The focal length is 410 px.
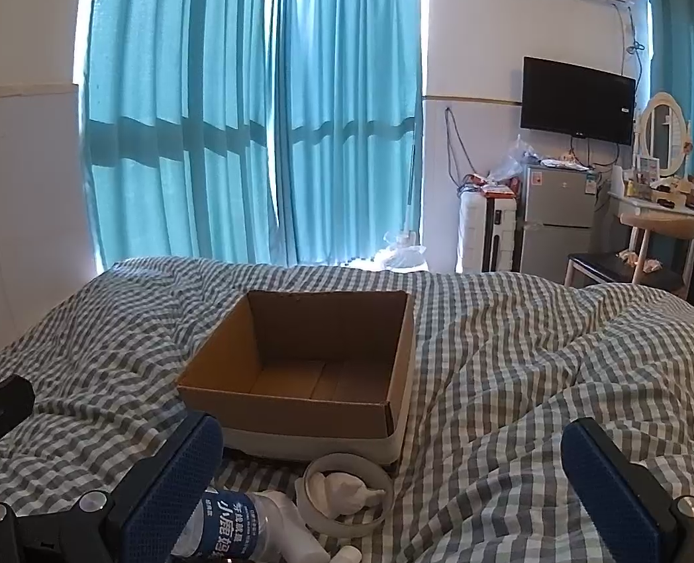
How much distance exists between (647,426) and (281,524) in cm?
34.6

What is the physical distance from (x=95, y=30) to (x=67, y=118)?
1.124 ft

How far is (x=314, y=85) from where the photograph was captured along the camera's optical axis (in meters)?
2.328

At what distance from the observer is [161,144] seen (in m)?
1.358

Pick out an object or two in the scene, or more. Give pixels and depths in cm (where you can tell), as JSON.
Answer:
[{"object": "open cardboard box", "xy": [302, 378], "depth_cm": 52.4}, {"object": "clear water bottle", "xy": [226, 526]}, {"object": "small fridge", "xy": [557, 225], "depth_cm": 189.5}, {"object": "bed cover", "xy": [560, 417]}]

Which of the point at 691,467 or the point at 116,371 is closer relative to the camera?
the point at 691,467

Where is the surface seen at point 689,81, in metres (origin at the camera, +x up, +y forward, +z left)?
(1.335, 1.679, -2.116)

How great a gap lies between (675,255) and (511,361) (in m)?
2.334

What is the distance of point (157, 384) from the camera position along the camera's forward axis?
458 millimetres

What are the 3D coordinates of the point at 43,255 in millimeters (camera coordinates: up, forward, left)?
(72, 808, 759)

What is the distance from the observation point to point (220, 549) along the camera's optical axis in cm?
24.0

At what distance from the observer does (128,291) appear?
0.685 m

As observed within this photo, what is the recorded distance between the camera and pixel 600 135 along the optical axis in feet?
6.426

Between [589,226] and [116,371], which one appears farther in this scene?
[589,226]

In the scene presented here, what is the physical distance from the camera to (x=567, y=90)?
1901 mm

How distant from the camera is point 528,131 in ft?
6.816

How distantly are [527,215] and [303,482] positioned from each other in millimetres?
1904

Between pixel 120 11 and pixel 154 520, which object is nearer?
pixel 154 520
